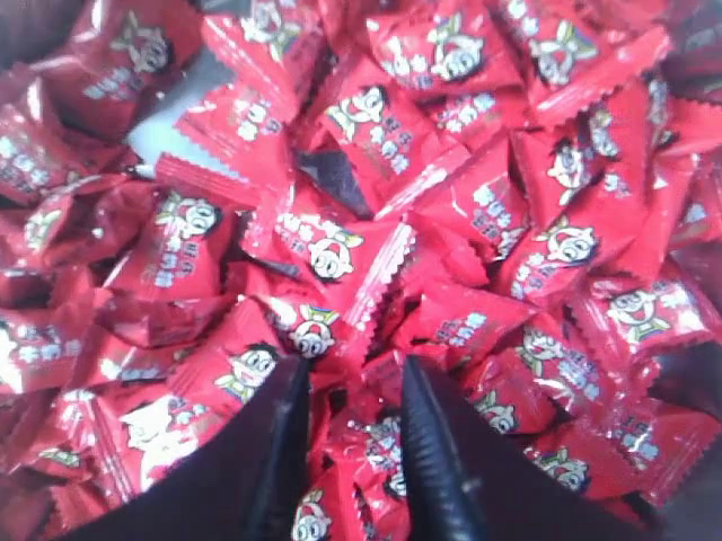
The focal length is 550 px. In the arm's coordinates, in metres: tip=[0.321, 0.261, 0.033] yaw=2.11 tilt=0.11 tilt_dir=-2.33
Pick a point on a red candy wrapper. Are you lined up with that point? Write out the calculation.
Red candy wrapper: pixel (442, 47)
Going straight down, the gripper lands at: (359, 333)
Offset right in the picture ≈ 0.017 m
Offset up in the picture ≈ 0.074 m
Picture right, in the arm's axes = (cos(yaw), sin(yaw)) = (cos(2.11), sin(2.11)) = (-0.513, 0.858)
Picture up, in the arm's axes = (-sin(yaw), cos(yaw)) = (-0.858, -0.513)
Move = offset right × picture right + offset up × picture up = 0.017 × (-0.513, 0.858) + 0.074 × (-0.858, -0.513) = (-0.072, -0.023) m
New position = tip + move = (0.321, 0.261) + (-0.072, -0.023) = (0.249, 0.238) m
Length of the move = √((-0.072)² + (-0.023)²) = 0.076 m
Lined up (within 0.02 m)? 0.076 ≥ 0.02, so no
